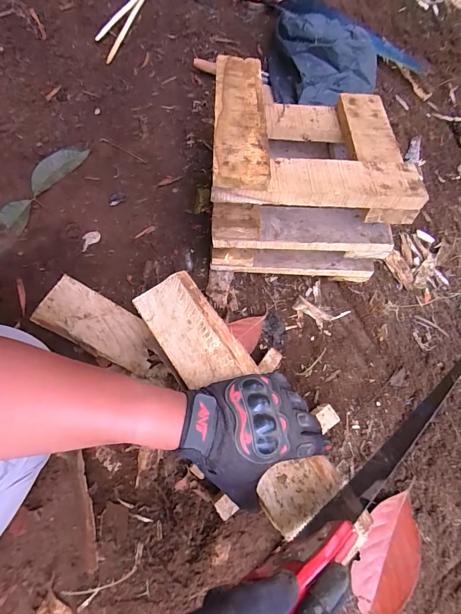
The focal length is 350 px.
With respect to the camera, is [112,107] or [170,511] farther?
[112,107]

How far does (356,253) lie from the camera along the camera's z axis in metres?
0.478

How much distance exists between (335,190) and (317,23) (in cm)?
43.3

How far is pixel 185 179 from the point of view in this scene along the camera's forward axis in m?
0.600

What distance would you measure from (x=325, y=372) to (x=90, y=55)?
2.303ft

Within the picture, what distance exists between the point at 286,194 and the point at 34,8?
25.30 inches

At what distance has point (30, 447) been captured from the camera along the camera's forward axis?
303 mm

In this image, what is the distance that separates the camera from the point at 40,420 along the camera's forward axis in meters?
0.295

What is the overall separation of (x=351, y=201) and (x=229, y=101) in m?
0.192

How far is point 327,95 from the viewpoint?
635 mm

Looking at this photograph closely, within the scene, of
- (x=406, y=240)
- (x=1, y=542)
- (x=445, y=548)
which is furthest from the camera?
(x=406, y=240)

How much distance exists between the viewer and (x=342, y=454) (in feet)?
1.586

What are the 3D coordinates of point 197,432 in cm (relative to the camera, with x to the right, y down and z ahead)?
(-3.1, 11.7, 32.8)

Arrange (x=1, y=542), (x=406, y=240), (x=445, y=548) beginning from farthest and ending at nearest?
(x=406, y=240), (x=445, y=548), (x=1, y=542)

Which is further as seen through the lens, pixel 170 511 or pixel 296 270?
pixel 296 270

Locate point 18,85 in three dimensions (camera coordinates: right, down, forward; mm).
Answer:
(-350, -365, 579)

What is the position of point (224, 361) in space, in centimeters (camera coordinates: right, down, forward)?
(-0.8, 6.4, 41.6)

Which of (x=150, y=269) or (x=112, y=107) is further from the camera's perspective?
(x=112, y=107)

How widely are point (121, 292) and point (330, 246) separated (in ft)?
0.993

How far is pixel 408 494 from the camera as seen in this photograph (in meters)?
0.464

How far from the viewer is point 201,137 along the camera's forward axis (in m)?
0.631

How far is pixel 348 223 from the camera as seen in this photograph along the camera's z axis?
0.477 metres

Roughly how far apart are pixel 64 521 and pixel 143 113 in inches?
25.07
